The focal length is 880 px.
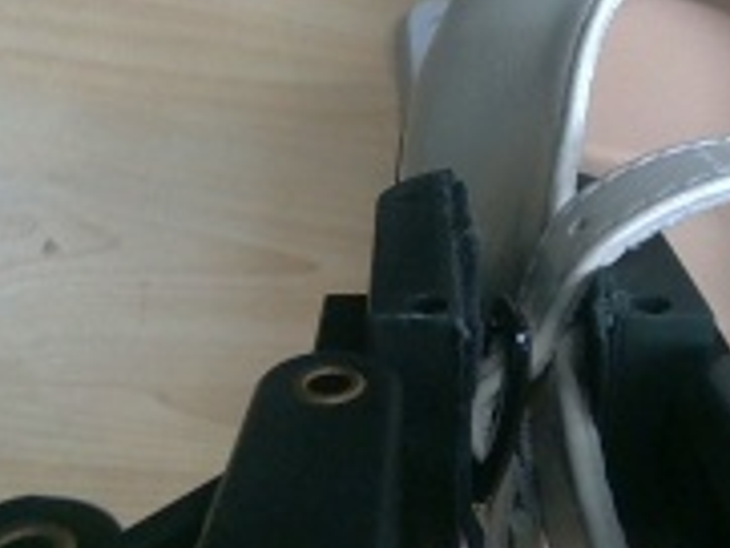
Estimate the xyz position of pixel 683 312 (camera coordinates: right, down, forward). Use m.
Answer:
(0.030, 0.004, 0.080)

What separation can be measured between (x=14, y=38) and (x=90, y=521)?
274 millimetres

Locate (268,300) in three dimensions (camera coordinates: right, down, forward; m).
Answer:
(-0.034, 0.009, 0.315)

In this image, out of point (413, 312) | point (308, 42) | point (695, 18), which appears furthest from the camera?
point (308, 42)

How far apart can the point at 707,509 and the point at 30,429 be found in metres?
0.234

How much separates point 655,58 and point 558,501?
10.2 cm

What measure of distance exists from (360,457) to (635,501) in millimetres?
32

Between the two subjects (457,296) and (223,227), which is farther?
(223,227)

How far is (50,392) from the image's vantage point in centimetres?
27.2

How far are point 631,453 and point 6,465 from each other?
0.734 ft

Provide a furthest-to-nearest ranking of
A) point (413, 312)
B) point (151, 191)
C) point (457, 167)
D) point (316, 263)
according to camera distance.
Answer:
point (316, 263)
point (151, 191)
point (457, 167)
point (413, 312)

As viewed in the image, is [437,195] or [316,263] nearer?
[437,195]

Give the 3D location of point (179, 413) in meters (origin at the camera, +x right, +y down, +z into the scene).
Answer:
(-0.059, 0.044, 0.289)

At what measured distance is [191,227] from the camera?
1.014ft

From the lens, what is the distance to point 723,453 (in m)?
0.068

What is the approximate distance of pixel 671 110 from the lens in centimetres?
16.2

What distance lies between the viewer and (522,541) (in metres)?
0.095

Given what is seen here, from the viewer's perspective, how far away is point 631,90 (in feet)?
0.522

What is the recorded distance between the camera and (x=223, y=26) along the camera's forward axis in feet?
1.114

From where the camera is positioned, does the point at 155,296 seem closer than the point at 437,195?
No

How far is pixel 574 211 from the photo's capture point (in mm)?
96

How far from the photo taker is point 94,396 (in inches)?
10.93

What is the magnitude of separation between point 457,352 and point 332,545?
2.7 cm
